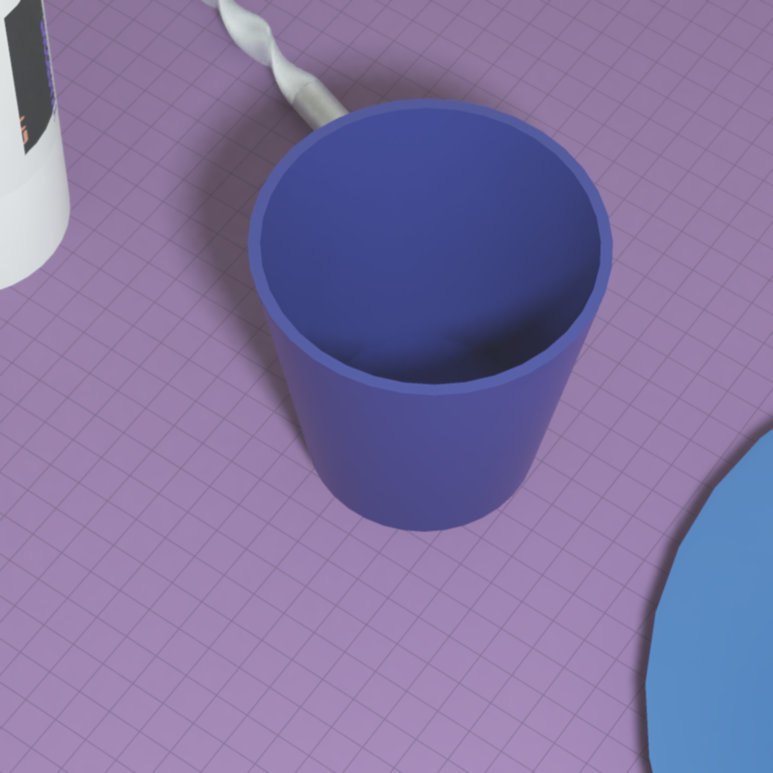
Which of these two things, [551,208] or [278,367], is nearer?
[551,208]

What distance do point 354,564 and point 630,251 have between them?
12.9cm

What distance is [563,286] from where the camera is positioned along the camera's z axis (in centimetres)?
71.8

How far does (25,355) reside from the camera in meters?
0.771

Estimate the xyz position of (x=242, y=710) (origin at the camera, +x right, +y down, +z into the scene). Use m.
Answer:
(-0.037, 0.083, 0.712)

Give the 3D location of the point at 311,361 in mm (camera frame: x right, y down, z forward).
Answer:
(-18, -6, 668)

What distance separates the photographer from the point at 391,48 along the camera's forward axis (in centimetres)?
83.3

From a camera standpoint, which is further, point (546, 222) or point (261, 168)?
point (261, 168)

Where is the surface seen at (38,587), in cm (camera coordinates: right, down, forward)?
(-9.2, 5.3, 73.1)

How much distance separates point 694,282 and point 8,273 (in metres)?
0.194

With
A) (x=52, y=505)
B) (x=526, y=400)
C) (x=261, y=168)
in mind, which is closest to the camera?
(x=526, y=400)

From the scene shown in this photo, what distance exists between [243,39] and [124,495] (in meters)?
0.157

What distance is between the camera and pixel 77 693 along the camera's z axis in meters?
0.714

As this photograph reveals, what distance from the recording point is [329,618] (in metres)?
0.727

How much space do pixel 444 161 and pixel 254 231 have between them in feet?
0.206

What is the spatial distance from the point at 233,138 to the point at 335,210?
0.099 meters

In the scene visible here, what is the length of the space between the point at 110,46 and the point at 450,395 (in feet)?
0.730

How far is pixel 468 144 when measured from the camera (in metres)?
0.715

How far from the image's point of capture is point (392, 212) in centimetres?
73.3

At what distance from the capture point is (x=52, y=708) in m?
0.712

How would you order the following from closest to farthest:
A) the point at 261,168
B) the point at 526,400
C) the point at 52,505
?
1. the point at 526,400
2. the point at 52,505
3. the point at 261,168

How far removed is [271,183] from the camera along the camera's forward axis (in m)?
0.694

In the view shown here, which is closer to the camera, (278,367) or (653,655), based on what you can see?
(653,655)
